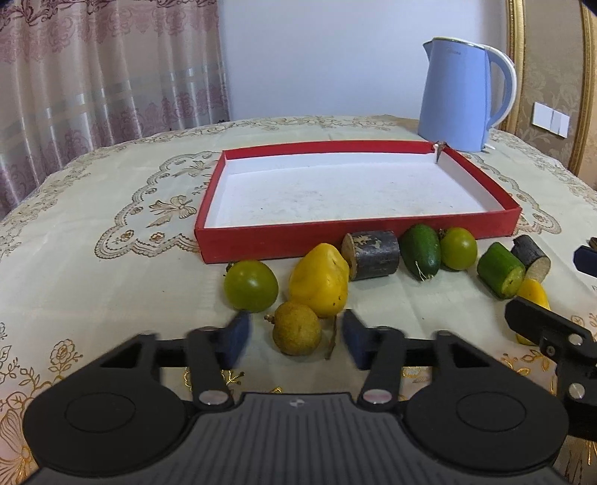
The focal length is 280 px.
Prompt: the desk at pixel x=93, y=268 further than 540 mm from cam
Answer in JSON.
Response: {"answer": false}

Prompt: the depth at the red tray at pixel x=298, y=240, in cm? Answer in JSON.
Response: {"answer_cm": 20.9}

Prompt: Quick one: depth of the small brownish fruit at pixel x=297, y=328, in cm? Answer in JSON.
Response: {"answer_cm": 14.1}

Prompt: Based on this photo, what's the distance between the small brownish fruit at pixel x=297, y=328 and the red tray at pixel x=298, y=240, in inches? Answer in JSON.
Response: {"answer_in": 3.3}

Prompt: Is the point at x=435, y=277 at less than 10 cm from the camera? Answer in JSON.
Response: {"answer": false}

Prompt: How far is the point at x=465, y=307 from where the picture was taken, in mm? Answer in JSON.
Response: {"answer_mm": 174}

